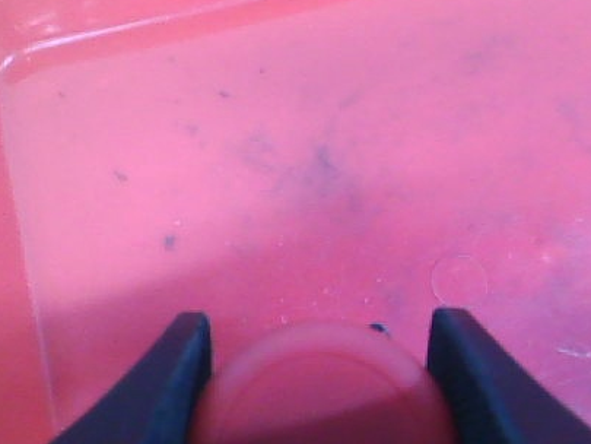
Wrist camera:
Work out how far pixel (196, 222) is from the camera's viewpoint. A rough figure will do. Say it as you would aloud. two hundred seventeen millimetres
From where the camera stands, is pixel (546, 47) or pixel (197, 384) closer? pixel (197, 384)
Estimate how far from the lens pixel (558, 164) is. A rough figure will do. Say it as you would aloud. two hundred twenty-four millimetres
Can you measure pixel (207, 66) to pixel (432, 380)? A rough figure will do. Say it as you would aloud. one hundred fifty-five millimetres
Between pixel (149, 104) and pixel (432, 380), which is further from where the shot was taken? pixel (149, 104)
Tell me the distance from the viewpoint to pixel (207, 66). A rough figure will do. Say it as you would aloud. two hundred thirty-four millimetres
